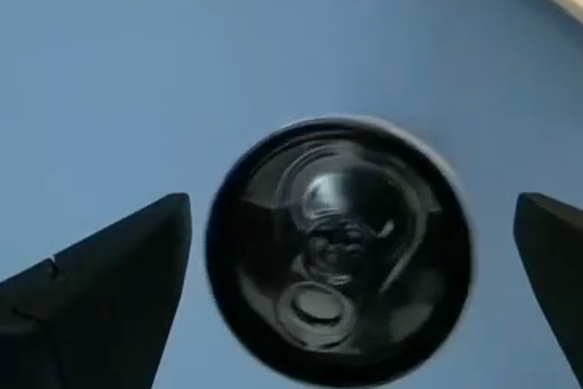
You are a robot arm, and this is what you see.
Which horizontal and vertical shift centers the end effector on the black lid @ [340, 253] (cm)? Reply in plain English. Go 0.3 cm to the left and 0.4 cm down.
